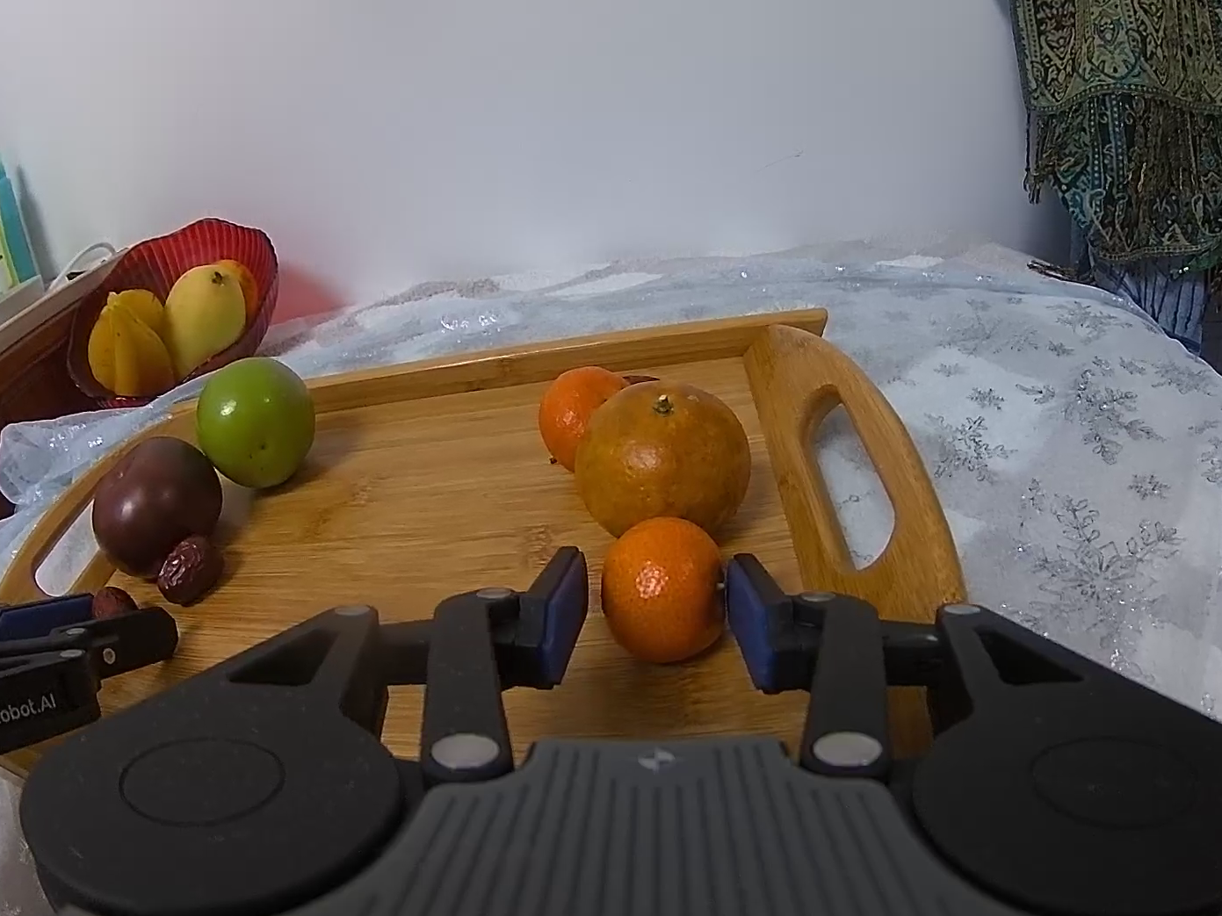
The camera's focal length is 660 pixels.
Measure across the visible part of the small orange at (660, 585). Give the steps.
Physical size ≈ 3.7 cm
Opposite edges: (658, 517), (663, 662)
Size in pixels = √((663 - 658)² + (662 - 517)²) = 145 px
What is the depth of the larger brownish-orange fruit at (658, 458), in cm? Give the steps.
Physical size ≈ 5.2 cm
Opposite edges: (576, 459), (749, 457)
Size in pixels = √((749 - 576)² + (459 - 457)²) = 173 px
Distance from the camera = focal length · physical size / size in pixels = 660 · 5.2 / 173 = 19.8 cm
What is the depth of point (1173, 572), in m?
0.17
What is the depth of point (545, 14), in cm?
48.7
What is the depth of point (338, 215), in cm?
56.5
